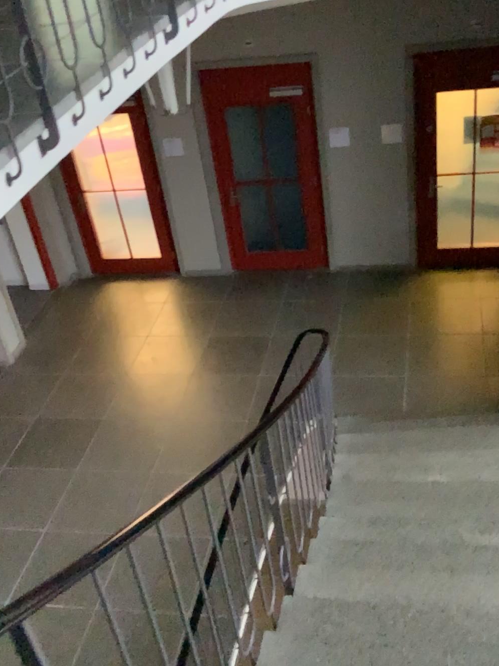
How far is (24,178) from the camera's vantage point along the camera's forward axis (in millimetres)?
2767

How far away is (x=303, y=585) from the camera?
3.34 meters

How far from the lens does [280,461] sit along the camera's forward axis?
356cm

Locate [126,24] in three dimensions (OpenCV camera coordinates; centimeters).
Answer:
(-54, -136, 352)

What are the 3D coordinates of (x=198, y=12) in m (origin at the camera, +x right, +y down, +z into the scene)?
(-0.27, -1.70, 4.22)

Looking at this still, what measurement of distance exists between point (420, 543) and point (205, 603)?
68.5 inches

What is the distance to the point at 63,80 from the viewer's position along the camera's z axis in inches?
123

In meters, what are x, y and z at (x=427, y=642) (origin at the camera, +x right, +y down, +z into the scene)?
(0.65, 1.12, 2.87)

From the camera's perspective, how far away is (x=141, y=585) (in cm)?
190

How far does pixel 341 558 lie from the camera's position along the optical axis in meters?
3.65

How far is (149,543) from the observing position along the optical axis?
6.48ft

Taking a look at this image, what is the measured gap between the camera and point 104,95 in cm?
347

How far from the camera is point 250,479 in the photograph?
2896 millimetres
